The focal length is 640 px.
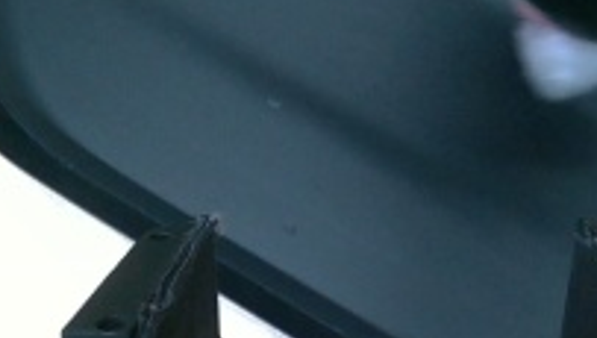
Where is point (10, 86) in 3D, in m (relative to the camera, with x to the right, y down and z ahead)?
(-0.104, -0.029, 0.243)

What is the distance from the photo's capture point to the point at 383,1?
0.217 metres

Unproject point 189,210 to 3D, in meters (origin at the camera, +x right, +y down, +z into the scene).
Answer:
(-0.038, 0.015, 0.226)

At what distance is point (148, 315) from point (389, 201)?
0.147 m

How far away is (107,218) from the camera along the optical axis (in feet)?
0.748

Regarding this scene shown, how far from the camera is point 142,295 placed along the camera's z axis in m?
0.077

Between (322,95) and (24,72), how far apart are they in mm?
110

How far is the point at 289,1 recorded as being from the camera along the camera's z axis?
22.3 centimetres

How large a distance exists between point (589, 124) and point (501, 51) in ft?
0.121

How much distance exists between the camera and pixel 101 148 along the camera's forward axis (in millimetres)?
235

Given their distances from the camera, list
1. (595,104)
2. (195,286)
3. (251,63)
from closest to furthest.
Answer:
(195,286) < (595,104) < (251,63)

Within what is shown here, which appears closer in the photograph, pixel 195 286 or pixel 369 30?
pixel 195 286

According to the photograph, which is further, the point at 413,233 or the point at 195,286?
the point at 413,233

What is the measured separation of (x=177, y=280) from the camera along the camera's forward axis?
3.27 inches

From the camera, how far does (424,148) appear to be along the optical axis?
8.30 inches

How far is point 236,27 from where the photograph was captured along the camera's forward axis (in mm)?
226

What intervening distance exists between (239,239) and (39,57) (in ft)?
0.324

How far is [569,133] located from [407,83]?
55 mm

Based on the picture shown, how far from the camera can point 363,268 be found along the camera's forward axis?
0.697 feet

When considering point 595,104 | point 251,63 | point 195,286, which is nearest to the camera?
point 195,286

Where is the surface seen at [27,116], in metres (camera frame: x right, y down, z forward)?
(-0.097, -0.018, 0.241)
